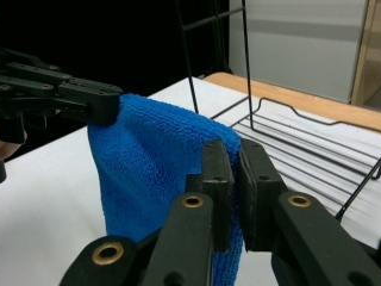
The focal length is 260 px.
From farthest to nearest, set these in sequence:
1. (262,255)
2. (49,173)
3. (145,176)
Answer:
(49,173) → (262,255) → (145,176)

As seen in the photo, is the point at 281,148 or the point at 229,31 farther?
the point at 229,31

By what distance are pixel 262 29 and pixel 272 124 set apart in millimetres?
1379

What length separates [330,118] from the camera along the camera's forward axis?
450mm

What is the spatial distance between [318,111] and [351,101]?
1.134 m

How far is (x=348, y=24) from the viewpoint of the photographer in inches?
47.43

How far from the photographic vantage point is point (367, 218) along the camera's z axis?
0.263 meters

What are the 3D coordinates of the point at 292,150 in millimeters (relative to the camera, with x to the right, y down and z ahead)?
(151, 12, 375)

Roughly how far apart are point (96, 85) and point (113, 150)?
5.5cm

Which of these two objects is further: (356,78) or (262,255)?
(356,78)

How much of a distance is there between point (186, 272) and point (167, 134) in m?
0.102

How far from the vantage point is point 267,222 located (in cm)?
7.6

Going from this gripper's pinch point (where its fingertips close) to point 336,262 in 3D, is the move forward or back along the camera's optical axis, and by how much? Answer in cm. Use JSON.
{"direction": "back", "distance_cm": 6.5}

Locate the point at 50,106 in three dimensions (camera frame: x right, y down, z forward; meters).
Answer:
(-0.095, -0.025, 0.182)

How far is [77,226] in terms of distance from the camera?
338 mm

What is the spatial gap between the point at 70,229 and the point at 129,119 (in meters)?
0.231

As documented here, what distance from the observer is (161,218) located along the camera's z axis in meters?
0.161

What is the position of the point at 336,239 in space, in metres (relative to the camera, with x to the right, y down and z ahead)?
(0.031, 0.020, 0.052)

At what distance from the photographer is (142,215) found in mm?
175

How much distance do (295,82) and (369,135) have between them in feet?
4.392

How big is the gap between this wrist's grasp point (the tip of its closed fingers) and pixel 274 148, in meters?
0.297

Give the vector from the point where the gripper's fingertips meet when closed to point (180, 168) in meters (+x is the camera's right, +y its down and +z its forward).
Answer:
(-0.021, 0.007, 0.027)

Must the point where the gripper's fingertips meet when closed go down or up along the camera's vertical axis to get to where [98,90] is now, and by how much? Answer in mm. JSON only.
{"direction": "up", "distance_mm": 45}

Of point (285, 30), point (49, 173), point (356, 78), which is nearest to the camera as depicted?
point (49, 173)

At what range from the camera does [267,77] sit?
174.9 cm

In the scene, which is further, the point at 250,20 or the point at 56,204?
the point at 250,20

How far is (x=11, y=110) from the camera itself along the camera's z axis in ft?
0.556
